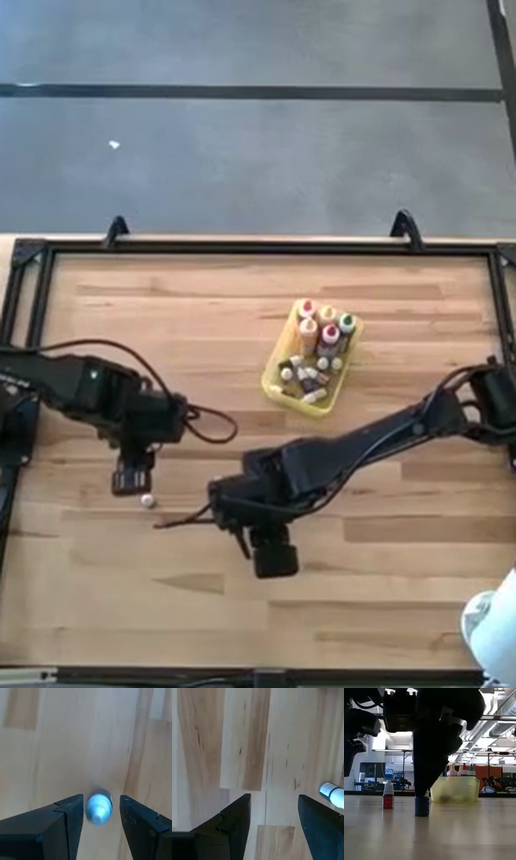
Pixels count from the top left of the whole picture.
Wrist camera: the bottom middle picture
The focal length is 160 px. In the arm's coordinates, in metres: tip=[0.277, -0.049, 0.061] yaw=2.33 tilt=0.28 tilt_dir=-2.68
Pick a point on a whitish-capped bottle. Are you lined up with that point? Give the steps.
Whitish-capped bottle: at (338, 796)
Spot straight below the gripper: (268, 788)
Offset right in the image ≈ 0.063 m
Offset up in the image ≈ -0.003 m
Image right, in the arm's axes = (cos(yaw), sin(yaw)) = (cos(2.33), sin(2.33)) = (-0.688, 0.725)
Image up, in the arm's axes = (-sin(yaw), cos(yaw)) = (-0.725, -0.688)
Move = offset right × image right + offset up × image up = 0.063 × (-0.688, 0.725) + (-0.003) × (-0.725, -0.688) = (-0.041, 0.048) m
New position = tip + move = (0.277, -0.049) + (-0.041, 0.048) = (0.236, -0.001) m
Length of the move = √((-0.041)² + 0.048²) = 0.063 m
Lined up (within 0.02 m)? 0.063 ≥ 0.02, so no
